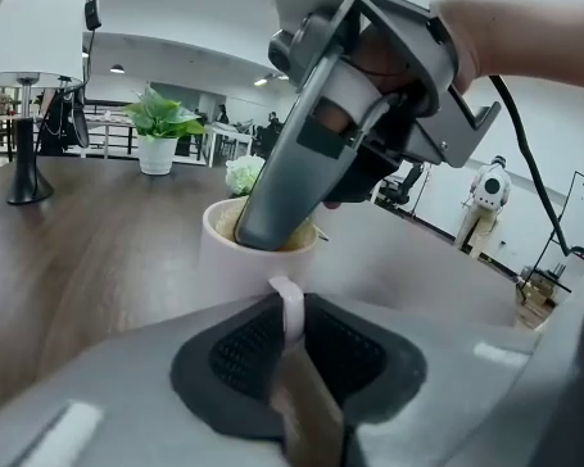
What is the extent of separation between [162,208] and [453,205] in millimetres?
4109

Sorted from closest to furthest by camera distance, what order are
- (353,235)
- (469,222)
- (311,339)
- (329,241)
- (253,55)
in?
(311,339) → (329,241) → (353,235) → (253,55) → (469,222)

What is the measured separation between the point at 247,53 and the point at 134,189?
3.588 m

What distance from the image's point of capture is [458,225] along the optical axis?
290.3 centimetres

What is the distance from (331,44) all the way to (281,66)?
0.194 ft

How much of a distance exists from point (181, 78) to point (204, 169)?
411.2cm

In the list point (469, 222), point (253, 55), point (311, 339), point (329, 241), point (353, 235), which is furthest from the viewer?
point (469, 222)

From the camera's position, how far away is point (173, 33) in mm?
1682

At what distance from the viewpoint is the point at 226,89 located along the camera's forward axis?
130.85 inches

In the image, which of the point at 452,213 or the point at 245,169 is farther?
the point at 452,213

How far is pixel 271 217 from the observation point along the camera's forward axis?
4.20 inches

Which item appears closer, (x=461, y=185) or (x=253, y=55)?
(x=253, y=55)

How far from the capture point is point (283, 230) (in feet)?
0.364

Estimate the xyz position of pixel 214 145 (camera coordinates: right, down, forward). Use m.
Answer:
(-1.413, -1.566, 3.132)

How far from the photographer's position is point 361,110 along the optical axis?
87 millimetres

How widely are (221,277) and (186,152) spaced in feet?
13.419

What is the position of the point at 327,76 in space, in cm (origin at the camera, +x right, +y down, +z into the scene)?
(1.8, -7.4, 7.3)

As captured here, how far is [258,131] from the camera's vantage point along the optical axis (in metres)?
2.988

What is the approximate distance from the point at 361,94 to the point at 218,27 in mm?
3793

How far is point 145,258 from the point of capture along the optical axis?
18.7 centimetres

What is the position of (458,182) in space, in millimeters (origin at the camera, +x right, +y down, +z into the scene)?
(2978, -785, 2750)

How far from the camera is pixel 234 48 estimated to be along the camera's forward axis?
222.0 centimetres

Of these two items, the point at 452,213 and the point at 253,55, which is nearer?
the point at 253,55
